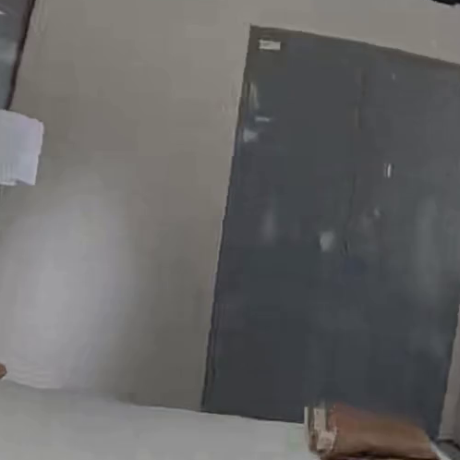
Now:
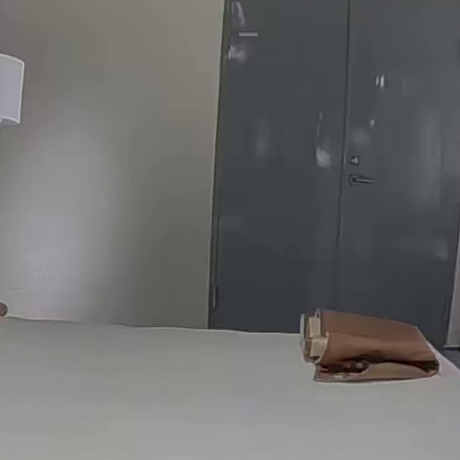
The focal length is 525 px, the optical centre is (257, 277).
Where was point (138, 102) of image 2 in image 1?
[150, 176]
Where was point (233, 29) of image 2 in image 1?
[248, 111]
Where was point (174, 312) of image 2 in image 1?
[174, 390]
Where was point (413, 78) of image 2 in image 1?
[420, 172]
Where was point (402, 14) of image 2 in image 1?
[413, 108]
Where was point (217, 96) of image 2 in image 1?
[228, 177]
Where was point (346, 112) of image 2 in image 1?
[353, 201]
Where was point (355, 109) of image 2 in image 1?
[362, 199]
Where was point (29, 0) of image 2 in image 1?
[52, 63]
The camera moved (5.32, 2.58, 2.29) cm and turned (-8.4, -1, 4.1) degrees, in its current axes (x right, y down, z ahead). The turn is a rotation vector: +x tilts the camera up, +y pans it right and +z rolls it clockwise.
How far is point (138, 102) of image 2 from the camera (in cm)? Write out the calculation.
Same point in image 1: (150, 176)
Lens distortion: too large to triangulate
Depth by eye ≈ 275.6 cm
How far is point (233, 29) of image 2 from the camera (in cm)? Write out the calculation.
Same point in image 1: (248, 111)
Lens distortion: too large to triangulate
Depth by eye ≈ 271.7 cm
